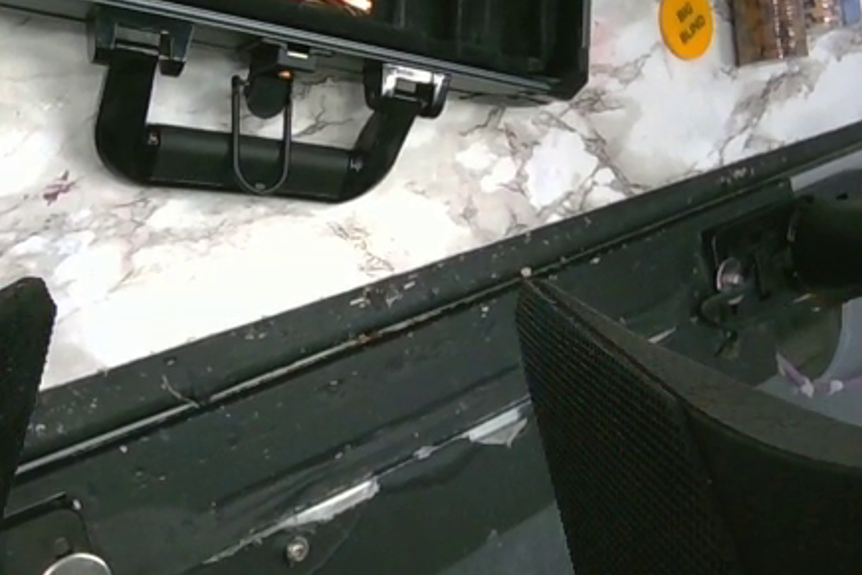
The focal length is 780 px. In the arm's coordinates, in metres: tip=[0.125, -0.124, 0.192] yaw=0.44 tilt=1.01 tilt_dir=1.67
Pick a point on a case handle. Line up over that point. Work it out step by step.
Case handle: at (173, 157)
Where the gripper would land: (78, 265)
Error right in the image ~ 0.032 m
Error up in the image ~ 0.044 m
Image right, in the arm's axes = (cos(yaw), sin(yaw)) = (cos(0.44), sin(0.44)) = (0.905, 0.426)
Image up, in the arm's axes = (-sin(yaw), cos(yaw)) = (-0.426, 0.905)
Move = error right * image right + error up * image up = 0.032 * (0.905, 0.426) + 0.044 * (-0.426, 0.905) = (0.010, 0.053) m
New position = tip + move = (0.125, -0.124) + (0.010, 0.053) = (0.135, -0.071) m
Length of the move = sqrt(0.010**2 + 0.053**2) = 0.054 m
Lined up before the move (within 0.02 m)? 0.054 >= 0.02, so no
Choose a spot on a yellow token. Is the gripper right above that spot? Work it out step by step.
Yellow token: at (688, 20)
Where the gripper would land: (78, 265)
Error right in the image ~ 0.378 m
Error up in the image ~ 0.150 m
Image right, in the arm's axes = (cos(yaw), sin(yaw)) = (cos(0.44), sin(0.44)) = (0.905, 0.426)
Image up, in the arm's axes = (-sin(yaw), cos(yaw)) = (-0.426, 0.905)
Move = error right * image right + error up * image up = 0.378 * (0.905, 0.426) + 0.150 * (-0.426, 0.905) = (0.278, 0.297) m
New position = tip + move = (0.125, -0.124) + (0.278, 0.297) = (0.403, 0.173) m
Length of the move = sqrt(0.278**2 + 0.297**2) = 0.407 m
Lined up (within 0.02 m)? 0.407 >= 0.02, so no
